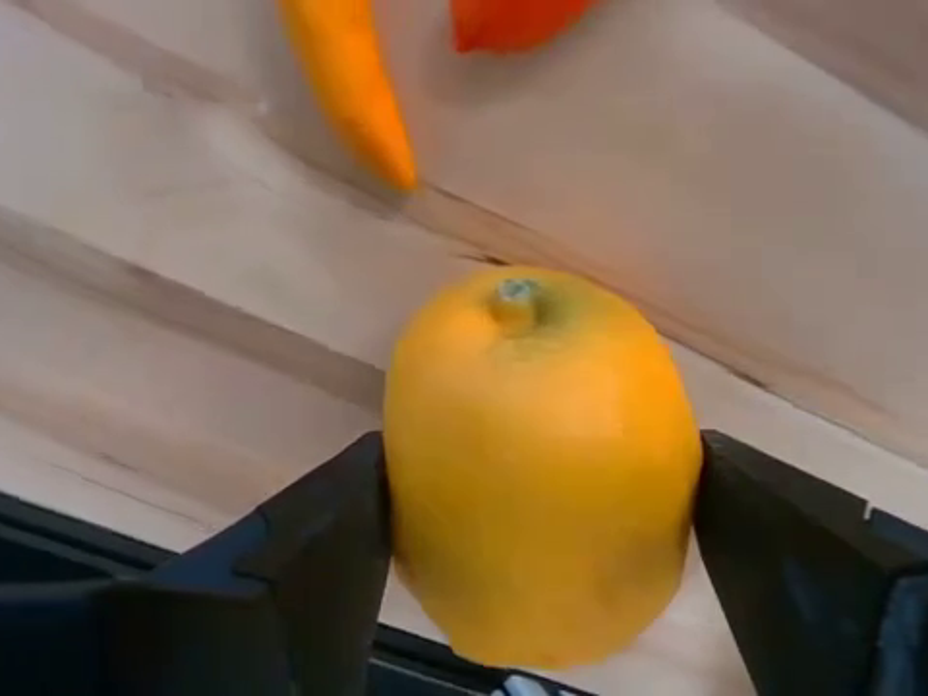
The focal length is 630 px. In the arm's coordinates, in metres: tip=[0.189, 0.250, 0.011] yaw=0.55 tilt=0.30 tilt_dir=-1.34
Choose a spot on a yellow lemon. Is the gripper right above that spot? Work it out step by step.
Yellow lemon: pixel (542, 464)
Spot straight below the gripper: (556, 454)
Error right in the image ≈ -0.003 m
Error up in the image ≈ 0.020 m
Image right, in the arm's axes = (cos(yaw), sin(yaw)) = (cos(0.55), sin(0.55)) = (0.853, 0.523)
Image up, in the arm's axes = (-sin(yaw), cos(yaw)) = (-0.523, 0.853)
Move = error right × image right + error up × image up = -0.003 × (0.853, 0.523) + 0.020 × (-0.523, 0.853) = (-0.013, 0.015) m
New position = tip + move = (0.189, 0.250) + (-0.013, 0.015) = (0.176, 0.265) m
Distance to move = √((-0.013)² + 0.015²) = 0.01985 m
Lined up (within 0.02 m)? 0.01985 < 0.02, so yes
